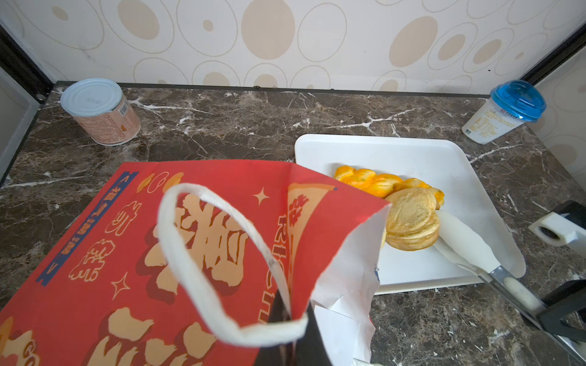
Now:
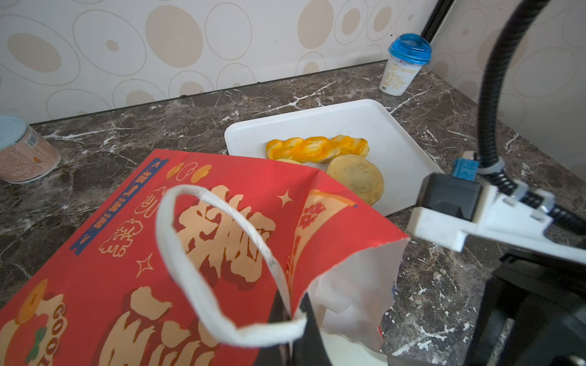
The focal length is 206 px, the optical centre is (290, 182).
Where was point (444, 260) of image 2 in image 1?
[504, 357]
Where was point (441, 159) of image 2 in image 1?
[519, 235]
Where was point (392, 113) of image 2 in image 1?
[472, 164]
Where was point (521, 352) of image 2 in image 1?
out of view
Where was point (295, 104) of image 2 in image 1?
[368, 126]
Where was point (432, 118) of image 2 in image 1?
[516, 181]
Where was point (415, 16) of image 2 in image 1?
[525, 55]
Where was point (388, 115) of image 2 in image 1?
[468, 166]
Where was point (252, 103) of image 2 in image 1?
[325, 113]
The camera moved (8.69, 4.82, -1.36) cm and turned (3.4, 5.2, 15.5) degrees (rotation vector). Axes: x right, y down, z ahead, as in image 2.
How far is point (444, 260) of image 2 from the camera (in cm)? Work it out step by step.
Same point in image 1: (504, 357)
Lens distortion: small, but non-square pixels can throw off triangulation
Depth: about 31.8 cm
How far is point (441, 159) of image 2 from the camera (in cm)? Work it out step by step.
Same point in image 1: (519, 235)
Lens distortion: small
Without the rotation = (519, 235) rotated by (-3.4, -5.2, -15.5) degrees = (489, 187)
Shift in x = 489 - 441 = 48 px
Pixels from centre = 489 - 290 = 199 px
Depth = (focal length * move right - pixels from centre * move ahead) / shift = (206 * 8.69 - 199 * (-1.36)) / 48 = (1790.14 - (-270.64)) / 48 = 2060.78 / 48 = 42.9 cm
